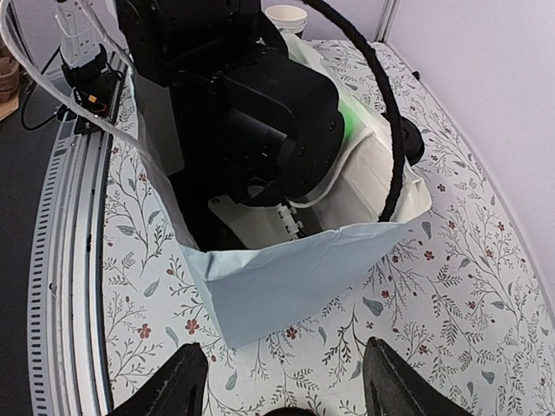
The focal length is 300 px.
Input: Need depth of pixel (298, 171) from the camera. Roughly is fine.
Output: 0.16 m.
Input: Pixel (473, 150): more than 0.25 m from the lens or not?
Output: Yes.
Input: How far away does pixel (422, 262) sit from the point where this was shot? Roughly is fine.
Output: 0.40 m.
Input: Which is farther away in this picture, pixel (165, 278) or pixel (133, 38)?
Output: Pixel (165, 278).
Input: Estimate how far from the lens pixel (429, 226) is. Roughly is fine.
Output: 0.43 m.
Input: I need the actual distance from pixel (429, 226) to pixel (133, 38), not the on-screen one. Roughly is fine.
Output: 0.46 m.
Input: Please report the distance between the lens and pixel (292, 187). Roughly is fine.
Output: 0.16 m.
